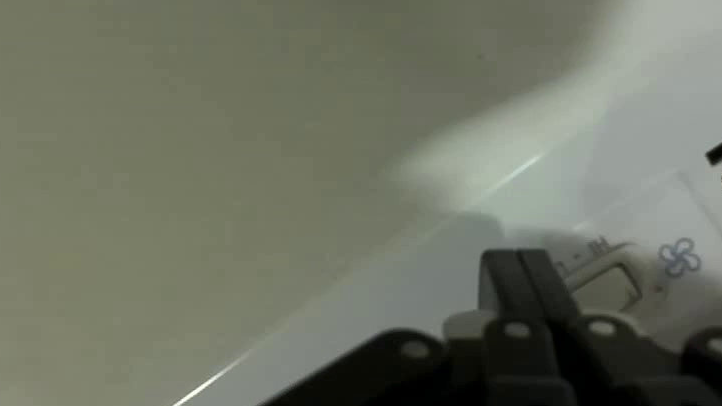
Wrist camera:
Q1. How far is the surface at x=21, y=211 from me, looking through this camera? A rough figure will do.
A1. 7 in.

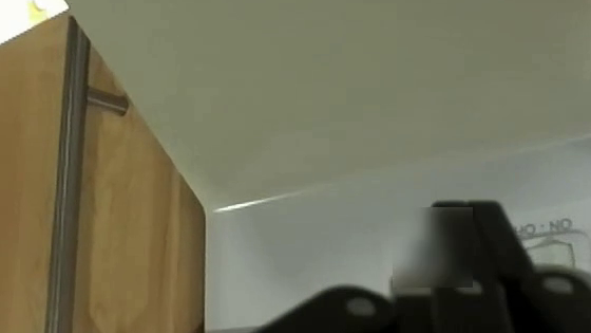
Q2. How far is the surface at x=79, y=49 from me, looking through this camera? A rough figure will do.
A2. 16 in.

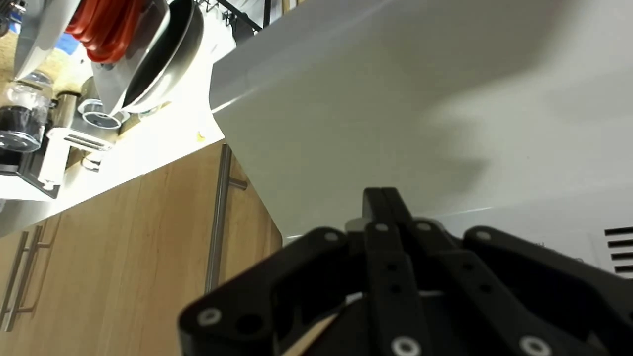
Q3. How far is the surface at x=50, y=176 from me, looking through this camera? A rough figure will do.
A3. 65 in.

